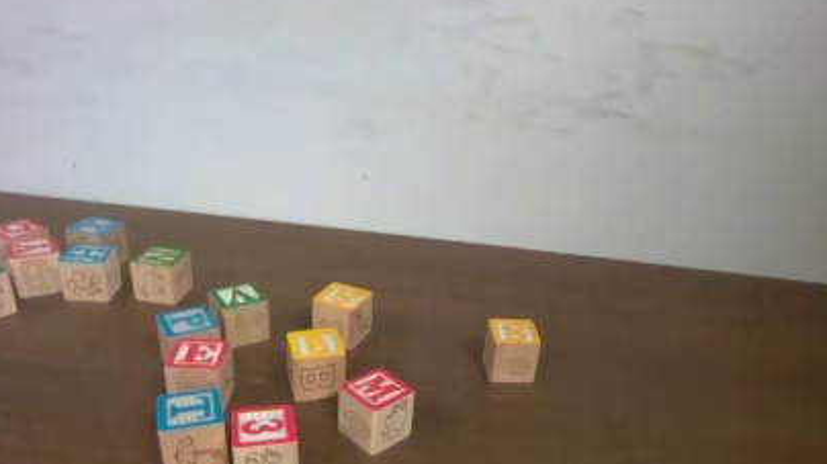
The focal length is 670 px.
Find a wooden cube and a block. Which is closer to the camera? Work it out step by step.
Wooden cube: at (193, 436), depth ~ 32.0 cm
Block: at (375, 401), depth ~ 35.2 cm
Comparison: 32.0 < 35.2
Closer: wooden cube
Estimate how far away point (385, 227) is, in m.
0.621
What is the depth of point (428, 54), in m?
0.542
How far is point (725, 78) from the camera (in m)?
0.543
